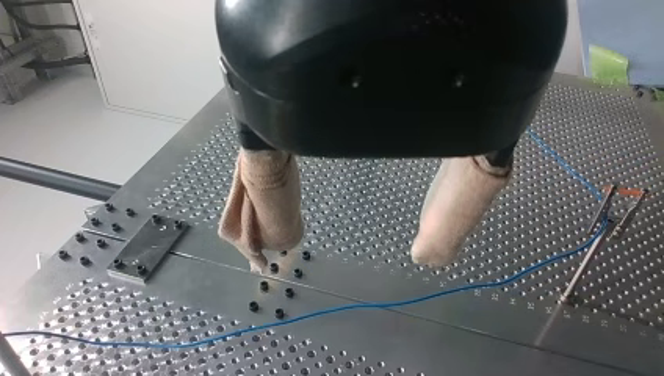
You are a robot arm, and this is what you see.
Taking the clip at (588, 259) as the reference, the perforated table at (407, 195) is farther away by 18 cm.
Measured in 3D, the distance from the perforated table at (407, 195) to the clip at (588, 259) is 25 cm.
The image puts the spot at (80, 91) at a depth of 212 cm.
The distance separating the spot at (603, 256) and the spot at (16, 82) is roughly 230 cm.
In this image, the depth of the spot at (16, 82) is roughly 204 cm.
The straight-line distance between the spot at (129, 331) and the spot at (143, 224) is 16 cm.
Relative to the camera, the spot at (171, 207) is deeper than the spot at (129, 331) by 15 cm.
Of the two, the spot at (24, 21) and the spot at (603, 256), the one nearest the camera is the spot at (603, 256).
